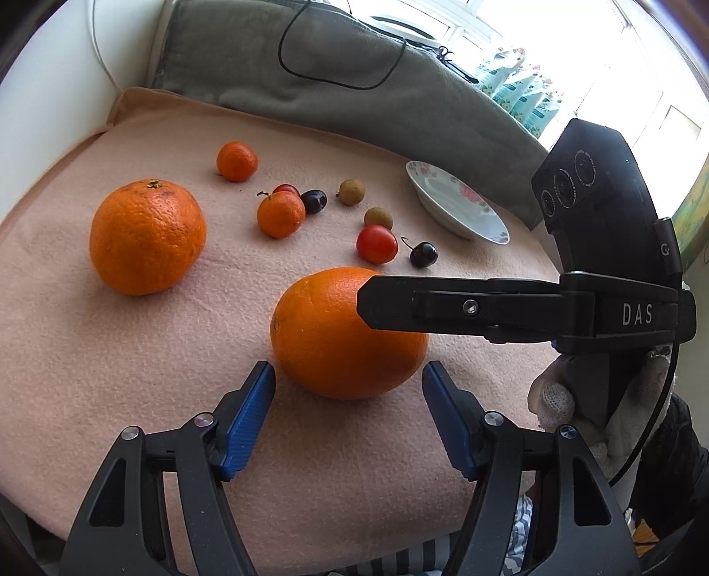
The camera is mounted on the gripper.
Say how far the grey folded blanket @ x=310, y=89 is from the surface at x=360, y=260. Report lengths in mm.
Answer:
273 mm
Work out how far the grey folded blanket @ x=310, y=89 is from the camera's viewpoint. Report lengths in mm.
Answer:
295 mm
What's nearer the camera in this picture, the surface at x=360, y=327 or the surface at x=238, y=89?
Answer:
the surface at x=360, y=327
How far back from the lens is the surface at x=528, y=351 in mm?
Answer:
235 mm
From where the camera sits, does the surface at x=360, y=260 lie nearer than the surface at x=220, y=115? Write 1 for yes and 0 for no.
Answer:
1
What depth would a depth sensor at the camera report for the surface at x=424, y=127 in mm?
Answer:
344 mm
